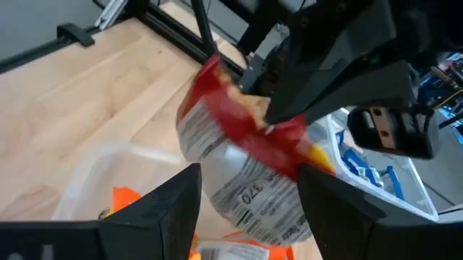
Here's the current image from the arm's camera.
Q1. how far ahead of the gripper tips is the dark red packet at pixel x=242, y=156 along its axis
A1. 1.1 cm

